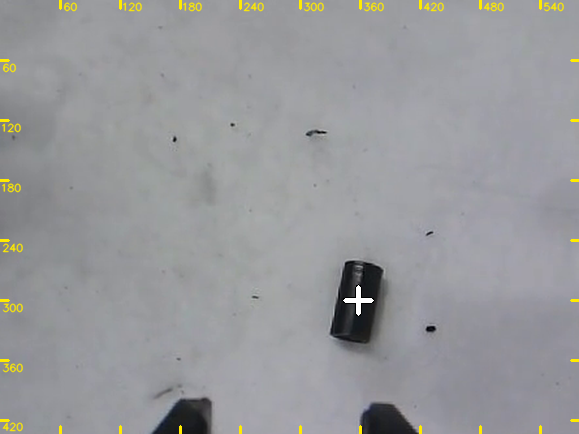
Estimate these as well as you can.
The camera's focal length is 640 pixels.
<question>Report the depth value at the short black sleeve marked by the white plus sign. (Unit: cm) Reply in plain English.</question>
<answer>The distance from the camera to the short black sleeve marked by the white plus sign comes out to 28.0 centimetres.</answer>
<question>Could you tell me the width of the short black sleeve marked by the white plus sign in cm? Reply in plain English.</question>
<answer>From the image, the width of the short black sleeve marked by the white plus sign is estimated at 1.8 centimetres.</answer>
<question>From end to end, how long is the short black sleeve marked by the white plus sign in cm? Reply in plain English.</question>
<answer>The overall length of the short black sleeve marked by the white plus sign works out to 3.5 centimetres.</answer>
